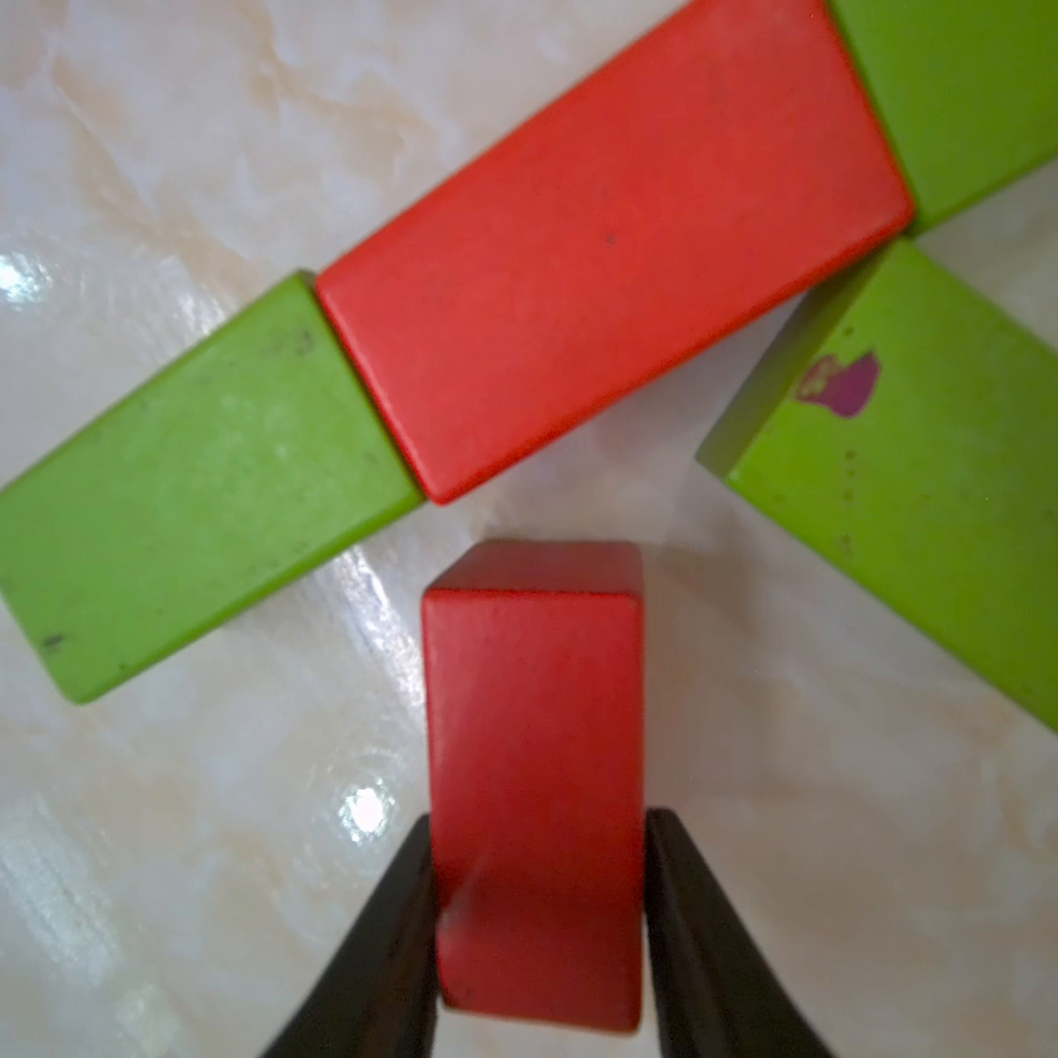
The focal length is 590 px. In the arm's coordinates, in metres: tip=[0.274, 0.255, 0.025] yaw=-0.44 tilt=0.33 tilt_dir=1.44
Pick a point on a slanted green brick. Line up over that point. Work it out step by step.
Slanted green brick: at (1034, 522)
Going straight down, the gripper lands at: (541, 849)
Error right in the picture ~ 0.055 m
Error up in the picture ~ 0.055 m
Picture right, in the arm's axes = (cos(yaw), sin(yaw)) = (cos(-0.44), sin(-0.44)) = (0.905, -0.426)
Picture up, in the arm's axes = (-sin(yaw), cos(yaw)) = (0.426, 0.905)
Move = error right * picture right + error up * picture up = 0.055 * (0.905, -0.426) + 0.055 * (0.426, 0.905) = (0.073, 0.026) m
Target = tip + move = (0.274, 0.255) + (0.073, 0.026) = (0.347, 0.281) m
Distance to move = sqrt(0.073**2 + 0.026**2) = 0.077 m
Lined up before moving (within 0.02 m)? 0.077 >= 0.02, so no
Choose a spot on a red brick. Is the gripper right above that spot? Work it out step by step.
Red brick: at (536, 733)
Going straight down, the gripper lands at: (541, 849)
Error right in the picture ~ 0.001 m
Error up in the picture ~ 0.027 m
Picture right, in the arm's axes = (cos(yaw), sin(yaw)) = (cos(-0.44), sin(-0.44)) = (0.905, -0.426)
Picture up, in the arm's axes = (-sin(yaw), cos(yaw)) = (0.426, 0.905)
Move = error right * picture right + error up * picture up = 0.001 * (0.905, -0.426) + 0.027 * (0.426, 0.905) = (0.012, 0.024) m
Target = tip + move = (0.274, 0.255) + (0.012, 0.024) = (0.286, 0.279) m
Distance to move = sqrt(0.012**2 + 0.024**2) = 0.027 m
Lined up (within 0.02 m)? 0.027 >= 0.02, so no
